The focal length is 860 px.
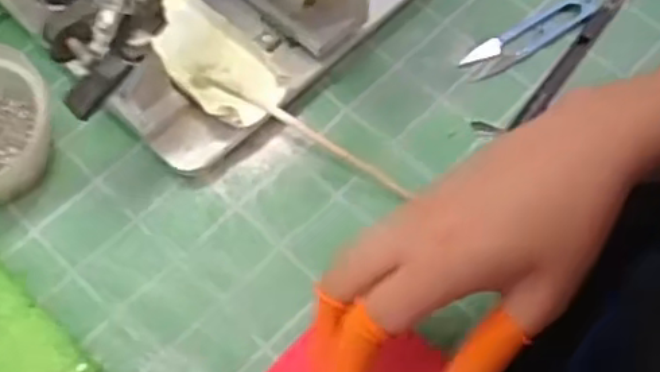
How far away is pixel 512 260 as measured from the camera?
36.4cm

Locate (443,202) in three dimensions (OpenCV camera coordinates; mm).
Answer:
(50, 7, 378)

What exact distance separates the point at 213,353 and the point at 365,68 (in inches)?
8.29

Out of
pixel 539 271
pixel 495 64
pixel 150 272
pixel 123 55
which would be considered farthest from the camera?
pixel 495 64

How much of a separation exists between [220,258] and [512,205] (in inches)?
8.26

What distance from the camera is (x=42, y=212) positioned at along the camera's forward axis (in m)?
0.534

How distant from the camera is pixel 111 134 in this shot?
1.812 ft

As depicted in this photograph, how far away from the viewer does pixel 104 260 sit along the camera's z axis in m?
0.516

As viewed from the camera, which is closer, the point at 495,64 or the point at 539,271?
the point at 539,271

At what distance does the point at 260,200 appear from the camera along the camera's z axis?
1.739 feet

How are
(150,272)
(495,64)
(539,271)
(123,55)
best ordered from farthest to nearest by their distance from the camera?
1. (495,64)
2. (150,272)
3. (123,55)
4. (539,271)

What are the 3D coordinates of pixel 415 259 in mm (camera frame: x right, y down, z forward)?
(37, 32, 371)

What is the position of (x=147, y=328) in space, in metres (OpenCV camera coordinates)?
(-0.104, 0.081, 0.496)

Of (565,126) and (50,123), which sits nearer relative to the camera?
(565,126)

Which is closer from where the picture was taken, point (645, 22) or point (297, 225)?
point (297, 225)

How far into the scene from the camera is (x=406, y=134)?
1.794 ft

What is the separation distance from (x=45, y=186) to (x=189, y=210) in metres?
0.091

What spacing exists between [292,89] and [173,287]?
0.459ft

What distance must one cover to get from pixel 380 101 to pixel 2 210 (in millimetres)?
243

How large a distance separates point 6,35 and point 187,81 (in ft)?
0.462

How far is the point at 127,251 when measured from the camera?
0.519 metres

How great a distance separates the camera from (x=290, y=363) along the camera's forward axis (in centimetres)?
46.6

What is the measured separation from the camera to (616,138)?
377 millimetres
